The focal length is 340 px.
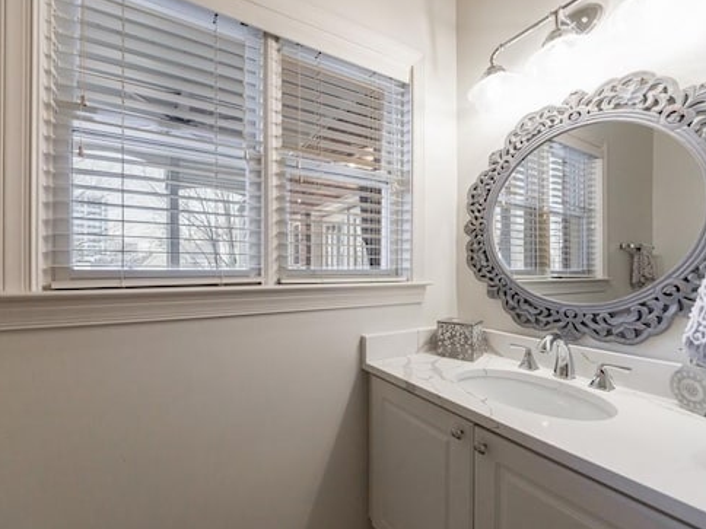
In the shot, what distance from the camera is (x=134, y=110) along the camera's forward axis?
0.98 metres

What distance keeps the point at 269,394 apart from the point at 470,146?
1421 mm

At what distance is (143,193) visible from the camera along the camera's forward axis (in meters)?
0.98

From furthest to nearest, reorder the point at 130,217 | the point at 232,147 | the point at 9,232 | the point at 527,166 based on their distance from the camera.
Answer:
the point at 527,166
the point at 232,147
the point at 130,217
the point at 9,232

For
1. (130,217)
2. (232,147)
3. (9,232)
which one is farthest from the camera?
(232,147)

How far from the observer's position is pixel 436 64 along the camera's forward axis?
1.67m

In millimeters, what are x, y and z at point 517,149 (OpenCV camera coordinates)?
(667, -476, 1490)

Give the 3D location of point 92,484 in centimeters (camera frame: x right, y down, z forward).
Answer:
(-75, 63, 89)

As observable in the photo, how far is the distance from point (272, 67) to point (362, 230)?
0.70 m

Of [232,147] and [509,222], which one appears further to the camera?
[509,222]

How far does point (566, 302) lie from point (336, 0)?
57.6 inches

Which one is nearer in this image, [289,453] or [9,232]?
[9,232]

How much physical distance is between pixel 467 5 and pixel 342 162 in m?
1.07

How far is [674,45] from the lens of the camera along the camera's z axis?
1.12 m

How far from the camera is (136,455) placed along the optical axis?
949mm

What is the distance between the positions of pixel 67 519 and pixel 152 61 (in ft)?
4.45

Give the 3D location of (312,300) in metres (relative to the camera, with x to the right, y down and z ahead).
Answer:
(-0.16, 0.14, 1.27)

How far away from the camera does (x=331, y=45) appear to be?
4.36 ft

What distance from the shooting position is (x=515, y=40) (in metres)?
1.48

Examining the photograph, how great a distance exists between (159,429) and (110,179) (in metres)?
0.77

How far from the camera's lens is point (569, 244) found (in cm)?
138

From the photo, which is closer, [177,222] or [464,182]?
[177,222]

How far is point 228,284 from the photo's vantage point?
1.12m
